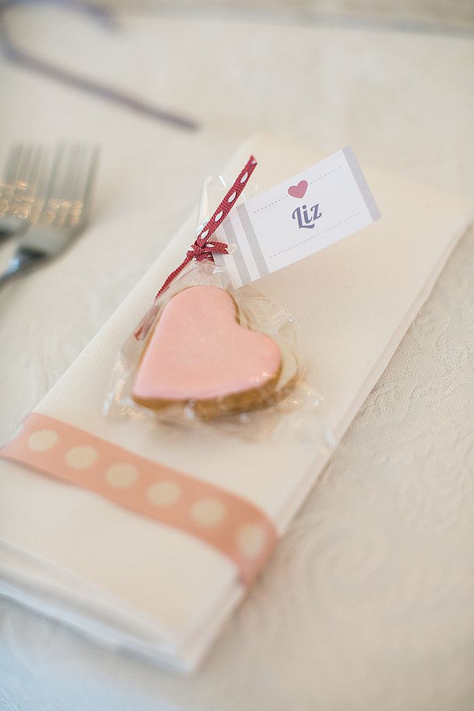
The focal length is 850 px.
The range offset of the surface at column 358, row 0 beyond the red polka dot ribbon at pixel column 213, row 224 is 20.1 centimeters.
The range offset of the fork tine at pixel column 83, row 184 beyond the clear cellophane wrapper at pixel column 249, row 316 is 13.6 centimeters.
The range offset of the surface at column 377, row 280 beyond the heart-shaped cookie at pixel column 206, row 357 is 5.1 centimeters.
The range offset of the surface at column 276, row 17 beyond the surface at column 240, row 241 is 22.0 centimeters.
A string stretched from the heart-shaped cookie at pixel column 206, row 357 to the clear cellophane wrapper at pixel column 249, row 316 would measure 3.4 centimeters.
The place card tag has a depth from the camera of 33.7 centimeters.
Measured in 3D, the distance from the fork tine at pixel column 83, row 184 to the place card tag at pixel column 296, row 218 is 18.0 centimeters.
